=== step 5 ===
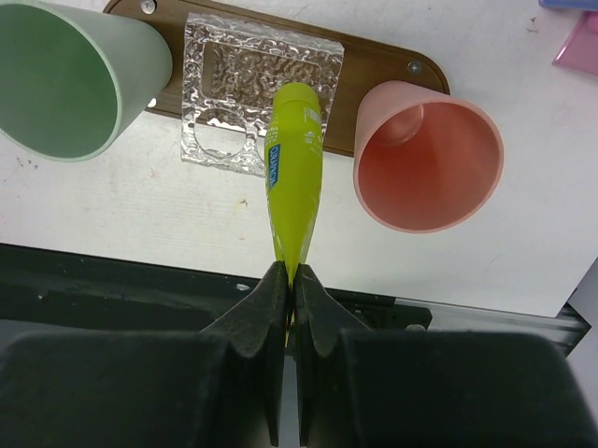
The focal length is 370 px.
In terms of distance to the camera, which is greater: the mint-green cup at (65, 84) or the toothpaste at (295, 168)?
The mint-green cup.
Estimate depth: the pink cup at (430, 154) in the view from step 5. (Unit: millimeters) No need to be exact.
297 millimeters.
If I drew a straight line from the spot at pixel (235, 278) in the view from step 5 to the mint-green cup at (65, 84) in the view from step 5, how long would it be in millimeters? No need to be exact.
284 millimeters.
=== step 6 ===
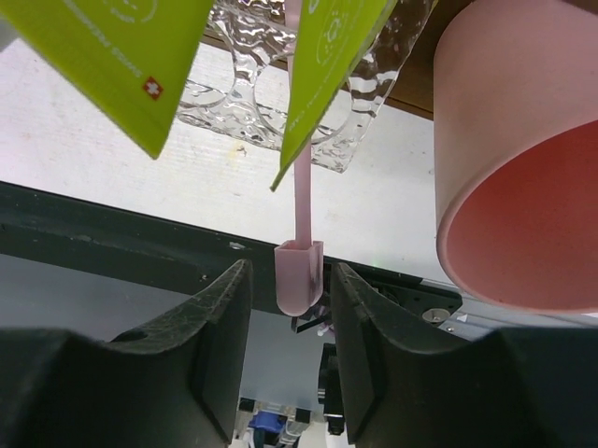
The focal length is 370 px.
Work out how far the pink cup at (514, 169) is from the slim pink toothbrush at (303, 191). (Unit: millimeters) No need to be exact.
108 millimeters.
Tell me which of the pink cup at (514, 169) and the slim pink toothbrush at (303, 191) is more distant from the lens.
The pink cup.
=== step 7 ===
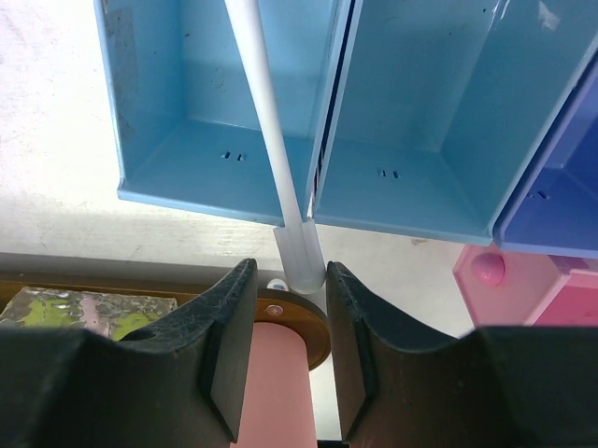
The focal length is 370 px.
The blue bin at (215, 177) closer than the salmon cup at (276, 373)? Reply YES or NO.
YES.
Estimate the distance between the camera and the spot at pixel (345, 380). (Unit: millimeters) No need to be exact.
91 millimeters.
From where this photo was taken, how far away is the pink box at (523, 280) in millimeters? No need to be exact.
187 millimeters.
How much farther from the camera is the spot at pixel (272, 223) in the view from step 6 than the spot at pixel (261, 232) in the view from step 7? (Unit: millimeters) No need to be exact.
101 millimeters.
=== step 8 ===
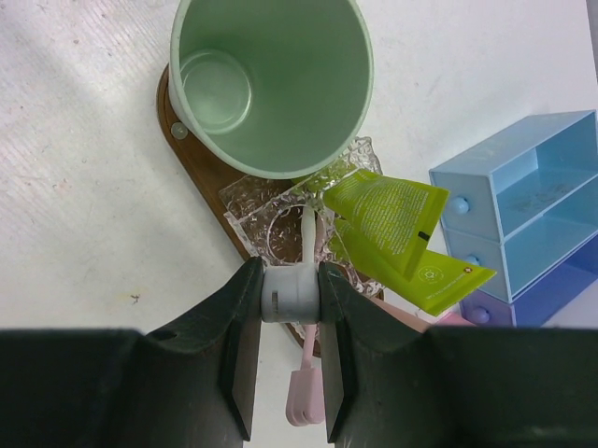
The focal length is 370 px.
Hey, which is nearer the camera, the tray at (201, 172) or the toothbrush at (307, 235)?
The toothbrush.
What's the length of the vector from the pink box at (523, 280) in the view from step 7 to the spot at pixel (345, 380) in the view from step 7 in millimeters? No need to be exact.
142 millimeters.
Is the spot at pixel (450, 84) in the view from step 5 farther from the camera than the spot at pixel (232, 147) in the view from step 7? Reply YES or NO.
YES.
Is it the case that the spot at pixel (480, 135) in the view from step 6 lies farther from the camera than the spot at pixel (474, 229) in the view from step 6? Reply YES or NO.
NO.
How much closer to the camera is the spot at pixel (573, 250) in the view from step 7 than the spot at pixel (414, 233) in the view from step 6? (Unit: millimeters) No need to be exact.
187 millimeters.
